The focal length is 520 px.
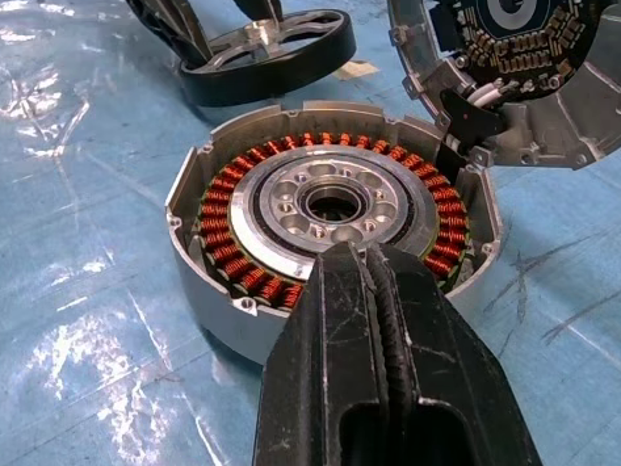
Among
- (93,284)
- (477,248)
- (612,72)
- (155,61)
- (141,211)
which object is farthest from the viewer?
(155,61)

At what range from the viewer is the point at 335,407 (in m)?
0.060

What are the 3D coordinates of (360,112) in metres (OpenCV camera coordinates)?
(0.017, -0.042, 0.179)

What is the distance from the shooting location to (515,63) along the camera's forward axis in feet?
0.450

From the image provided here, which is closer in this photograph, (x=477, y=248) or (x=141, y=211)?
(x=477, y=248)

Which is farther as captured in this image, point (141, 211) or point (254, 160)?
point (141, 211)

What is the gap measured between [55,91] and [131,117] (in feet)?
0.169

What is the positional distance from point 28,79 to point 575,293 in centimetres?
26.9

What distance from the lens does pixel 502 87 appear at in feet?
0.472

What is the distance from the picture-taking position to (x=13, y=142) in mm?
223

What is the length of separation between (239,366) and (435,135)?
0.095 m

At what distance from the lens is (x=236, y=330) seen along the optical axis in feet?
0.416

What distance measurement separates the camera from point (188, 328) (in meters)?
0.156

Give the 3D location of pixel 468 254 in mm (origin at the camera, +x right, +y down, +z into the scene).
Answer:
(43, 6, 145)

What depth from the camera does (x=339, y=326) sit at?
0.234 feet

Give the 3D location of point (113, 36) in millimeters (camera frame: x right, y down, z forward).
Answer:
(-117, -117, 299)

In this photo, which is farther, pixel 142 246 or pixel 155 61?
pixel 155 61

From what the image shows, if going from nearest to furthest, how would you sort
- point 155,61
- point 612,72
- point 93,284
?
point 612,72 < point 93,284 < point 155,61

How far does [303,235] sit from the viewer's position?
0.142 m

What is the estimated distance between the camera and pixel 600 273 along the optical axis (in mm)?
171

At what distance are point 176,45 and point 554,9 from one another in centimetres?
16.2

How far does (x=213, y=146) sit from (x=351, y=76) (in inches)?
4.99

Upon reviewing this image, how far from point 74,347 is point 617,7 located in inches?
6.36
